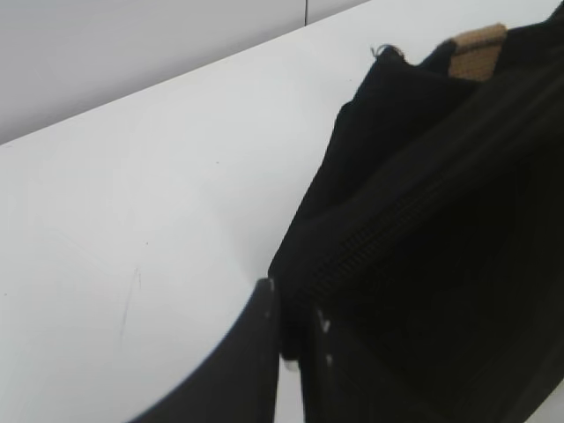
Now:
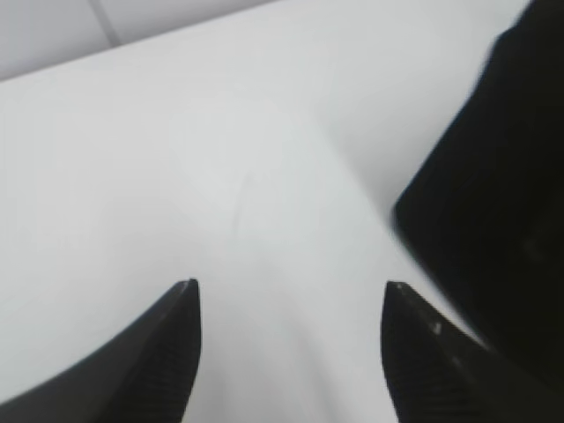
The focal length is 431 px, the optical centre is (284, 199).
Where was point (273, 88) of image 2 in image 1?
[147, 163]
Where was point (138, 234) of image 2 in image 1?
[7, 338]
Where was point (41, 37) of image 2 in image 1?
out of view
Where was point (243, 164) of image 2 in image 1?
[121, 243]
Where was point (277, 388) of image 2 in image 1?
out of view
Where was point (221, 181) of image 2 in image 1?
[98, 264]
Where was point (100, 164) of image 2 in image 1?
out of view
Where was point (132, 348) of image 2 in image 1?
on the gripper
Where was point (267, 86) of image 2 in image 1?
[140, 162]
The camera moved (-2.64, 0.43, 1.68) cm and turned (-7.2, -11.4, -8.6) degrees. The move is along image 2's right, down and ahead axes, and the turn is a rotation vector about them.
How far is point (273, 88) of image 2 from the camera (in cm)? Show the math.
Match in image 1: (147, 163)
Lens distortion: small
With the camera's turn undone = (147, 163) rotated by (7.2, 11.4, 8.6) degrees = (246, 97)
Shift in x = 246 - 273 = -27 px
Pixels from centre = 246 - 284 = -38 px
Depth = (focal length * move right - pixels from centre * move ahead) / shift = (431 * (-2.64) - (-38) * 1.68) / (-27) = (-1137.84 - (-63.84)) / (-27) = -1074 / (-27) = 39.8 cm
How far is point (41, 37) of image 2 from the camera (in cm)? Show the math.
Match in image 1: out of view, so can't triangulate
Estimated depth ~ 40.8 cm
